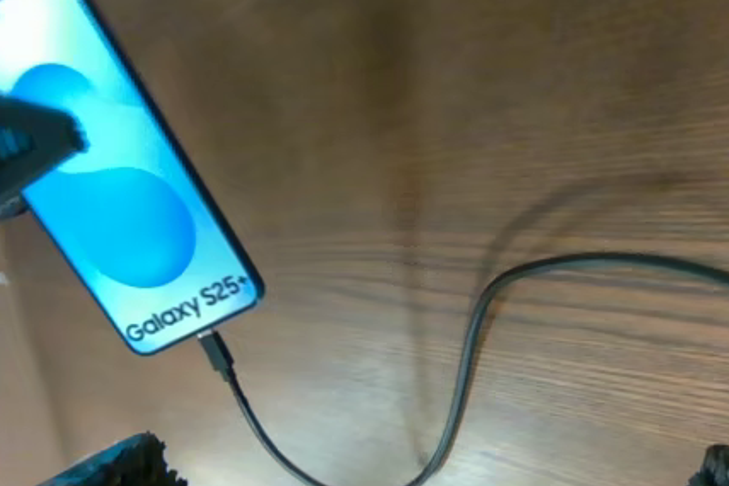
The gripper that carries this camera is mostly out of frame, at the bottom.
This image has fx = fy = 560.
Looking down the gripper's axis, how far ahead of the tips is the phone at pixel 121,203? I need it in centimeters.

Around 15.2 cm

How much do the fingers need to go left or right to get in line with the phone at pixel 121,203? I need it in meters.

Left 0.136 m

